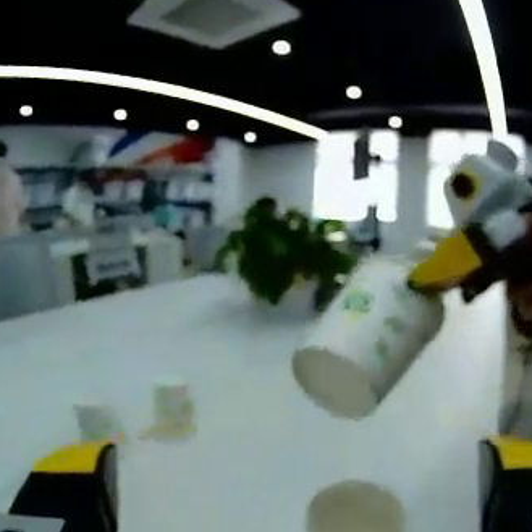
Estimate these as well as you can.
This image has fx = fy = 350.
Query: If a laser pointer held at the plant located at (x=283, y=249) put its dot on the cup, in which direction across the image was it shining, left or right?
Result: right
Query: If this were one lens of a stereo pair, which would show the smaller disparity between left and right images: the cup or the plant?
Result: the plant
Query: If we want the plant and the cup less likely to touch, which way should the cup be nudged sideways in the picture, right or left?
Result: right
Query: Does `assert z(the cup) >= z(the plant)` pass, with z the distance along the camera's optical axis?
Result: no
